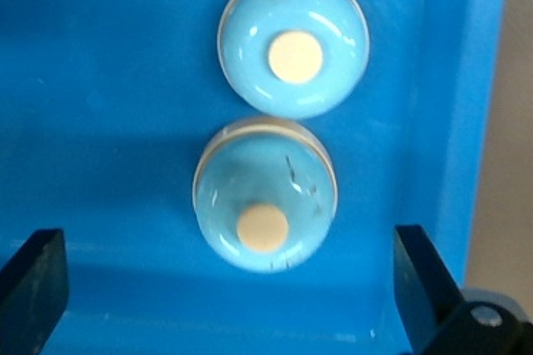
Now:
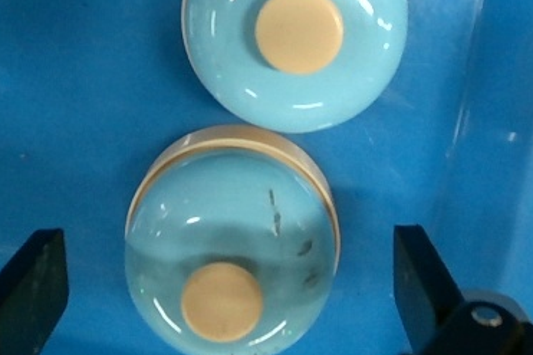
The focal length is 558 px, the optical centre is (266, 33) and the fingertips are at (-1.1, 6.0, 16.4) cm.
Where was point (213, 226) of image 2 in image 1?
[251, 182]
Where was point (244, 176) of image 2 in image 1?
[268, 149]
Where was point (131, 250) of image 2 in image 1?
[199, 204]
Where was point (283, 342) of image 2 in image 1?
[304, 253]
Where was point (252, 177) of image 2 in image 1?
[273, 150]
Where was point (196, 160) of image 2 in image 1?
[236, 142]
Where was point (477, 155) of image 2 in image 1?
[422, 124]
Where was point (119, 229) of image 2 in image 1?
[186, 194]
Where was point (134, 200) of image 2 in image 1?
[196, 173]
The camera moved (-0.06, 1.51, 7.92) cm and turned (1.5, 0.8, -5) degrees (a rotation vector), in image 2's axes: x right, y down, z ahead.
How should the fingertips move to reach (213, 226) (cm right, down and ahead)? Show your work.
Match in image 1: (251, 182)
Lens distortion: small
Corrected for the turn = (251, 182) rotated by (-1.5, -0.8, 5) degrees = (229, 196)
Shift in y = 196 - 226 = -30 px
Pixels from centre = 196 - 33 = 163 px
Depth = (focal length × move down - pixels from centre × move ahead) / shift = (558 × 1.51 - 163 × 7.92) / (-30) = (842.58 - 1290.96) / (-30) = -448.38 / (-30) = 14.9 cm
Right of the camera = (x - centre x) × depth / focal length = (213 - 266) × 14.9 / 558 = -1.4 cm
Down from the camera = (y - centre y) × depth / focal length = (226 - 33) × 14.9 / 558 = 5.2 cm
Offset = (right, down, depth) - fingertips = (-1.4, 5.2, 14.9) - (-1.1, 6.0, 16.4) = (-0.3, -0.8, -1.5) cm
If I closed now, would that point be between the fingertips? yes
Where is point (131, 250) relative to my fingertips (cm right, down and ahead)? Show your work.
Match in image 1: (199, 204)
Lens distortion: small
Corrected for the turn = (199, 204) rotated by (-1.5, -0.8, 5) degrees = (175, 214)
Shift in x = 175 - 131 = 44 px
Pixels from centre = 175 - 266 = -91 px
Depth = (focal length × move right - pixels from centre × move ahead) / shift = (558 × (-0.06) - (-91) × 7.92) / 44 = (-33.48 - (-720.72)) / 44 = 687.24 / 44 = 15.6 cm
Right of the camera = (x - centre x) × depth / focal length = (131 - 266) × 15.6 / 558 = -3.8 cm
Down from the camera = (y - centre y) × depth / focal length = (250 - 33) × 15.6 / 558 = 6.1 cm
Offset = (right, down, depth) - fingertips = (-3.8, 6.1, 15.6) - (-1.1, 6.0, 16.4) = (-2.7, 0.1, -0.8) cm
If I closed now, would that point be between the fingertips? maybe
